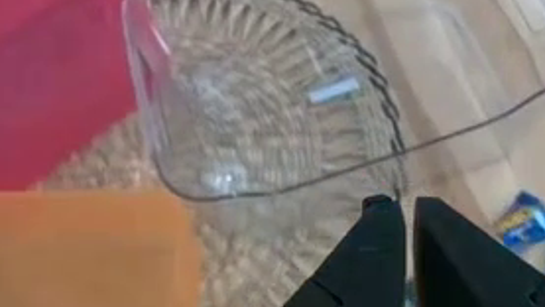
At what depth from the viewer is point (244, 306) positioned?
0.430m

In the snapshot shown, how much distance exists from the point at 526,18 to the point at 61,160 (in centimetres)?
37.1

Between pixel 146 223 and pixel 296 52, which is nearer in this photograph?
pixel 146 223

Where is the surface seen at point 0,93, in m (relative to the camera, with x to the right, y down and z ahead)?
(-0.211, -0.048, 0.533)

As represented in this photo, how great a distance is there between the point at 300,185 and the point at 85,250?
0.153 metres

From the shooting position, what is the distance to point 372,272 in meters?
0.077

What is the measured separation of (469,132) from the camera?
455 millimetres

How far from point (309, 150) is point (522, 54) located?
7.16 inches

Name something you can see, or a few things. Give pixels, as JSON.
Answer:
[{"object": "clear plastic box", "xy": [345, 85]}]

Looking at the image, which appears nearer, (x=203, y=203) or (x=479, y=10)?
(x=203, y=203)

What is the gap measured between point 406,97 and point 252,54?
0.126 metres

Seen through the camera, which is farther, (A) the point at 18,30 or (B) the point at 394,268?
(A) the point at 18,30

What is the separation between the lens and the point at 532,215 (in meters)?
0.401

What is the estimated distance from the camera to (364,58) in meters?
0.493

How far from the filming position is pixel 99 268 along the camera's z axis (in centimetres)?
45.7

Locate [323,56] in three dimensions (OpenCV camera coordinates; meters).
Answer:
(0.041, -0.076, 0.499)

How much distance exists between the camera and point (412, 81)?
1.579 ft

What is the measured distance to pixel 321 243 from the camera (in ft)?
1.437
